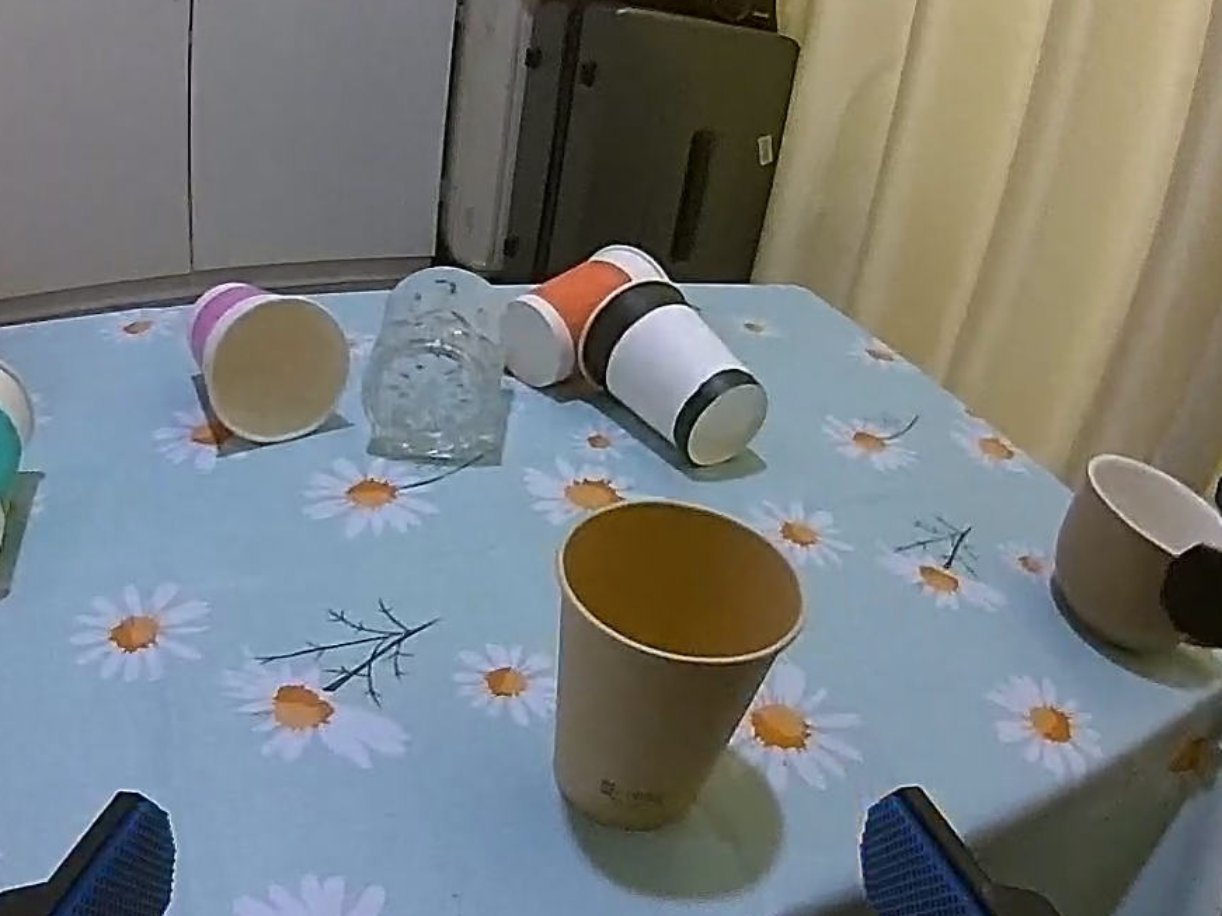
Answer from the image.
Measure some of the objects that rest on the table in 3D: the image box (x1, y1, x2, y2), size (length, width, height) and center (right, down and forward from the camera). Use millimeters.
- brown paper cup: [554, 501, 803, 829], [68, 67, 86], [14, 69, 259] mm

